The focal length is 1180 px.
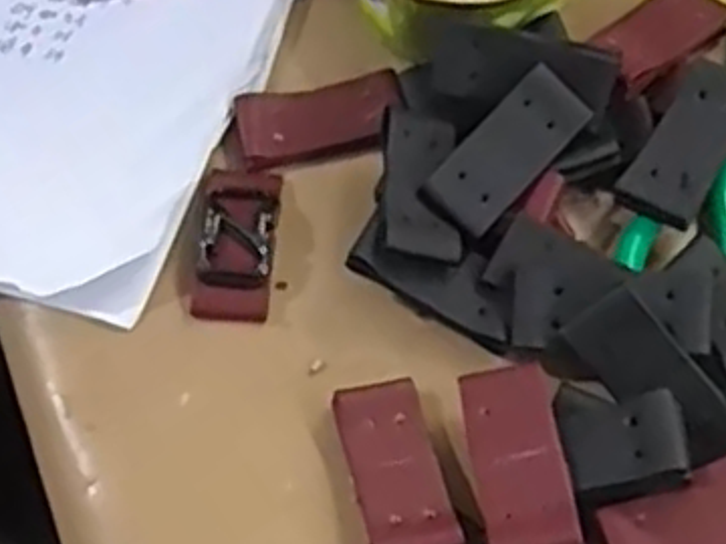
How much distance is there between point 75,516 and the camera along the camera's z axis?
372 millimetres

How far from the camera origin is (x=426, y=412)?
39.1 centimetres

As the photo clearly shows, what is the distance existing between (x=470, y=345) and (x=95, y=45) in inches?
7.30

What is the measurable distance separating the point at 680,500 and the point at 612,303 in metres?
0.064

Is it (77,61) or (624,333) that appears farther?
(77,61)

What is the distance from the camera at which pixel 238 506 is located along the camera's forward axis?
14.76 inches

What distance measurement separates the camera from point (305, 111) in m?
0.441

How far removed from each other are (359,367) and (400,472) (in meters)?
0.044

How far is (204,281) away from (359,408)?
0.072 metres

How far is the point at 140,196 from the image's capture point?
0.413 meters

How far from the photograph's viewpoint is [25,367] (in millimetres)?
396

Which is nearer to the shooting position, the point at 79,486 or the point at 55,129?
the point at 79,486

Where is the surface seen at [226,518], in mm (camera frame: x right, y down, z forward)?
(-43, 79, 373)

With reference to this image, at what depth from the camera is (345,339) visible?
0.405 m

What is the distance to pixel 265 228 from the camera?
0.412 m

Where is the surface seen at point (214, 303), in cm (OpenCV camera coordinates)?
(-5.1, 1.1, 40.5)

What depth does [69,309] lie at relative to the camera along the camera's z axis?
1.308 feet

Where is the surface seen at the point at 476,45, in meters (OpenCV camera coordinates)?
(0.039, -0.078, 0.412)

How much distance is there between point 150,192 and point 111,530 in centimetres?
12.0

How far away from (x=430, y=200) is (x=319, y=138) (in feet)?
0.196
